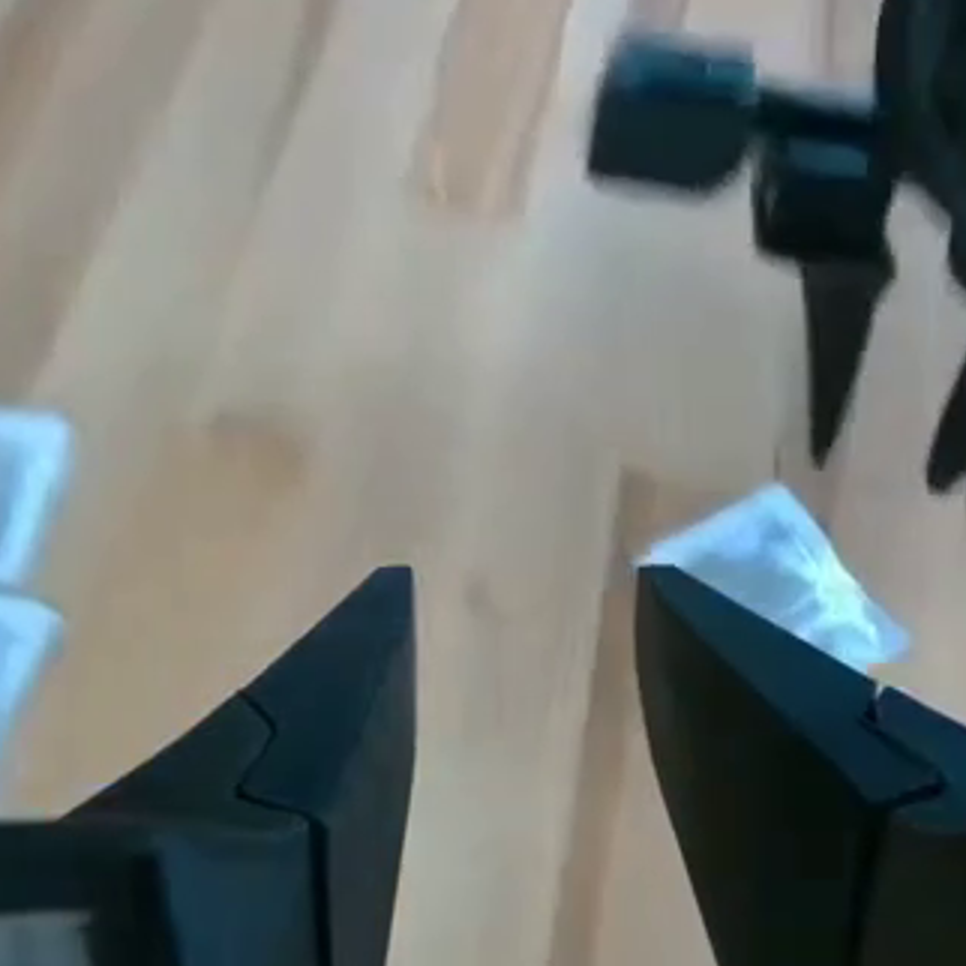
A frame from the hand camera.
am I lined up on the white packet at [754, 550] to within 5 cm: Nope
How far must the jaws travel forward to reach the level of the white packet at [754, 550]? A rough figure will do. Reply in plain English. About 15 cm, forward only.
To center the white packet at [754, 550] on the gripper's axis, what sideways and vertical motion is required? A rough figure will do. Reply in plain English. Move 7 cm right and 6 cm down.
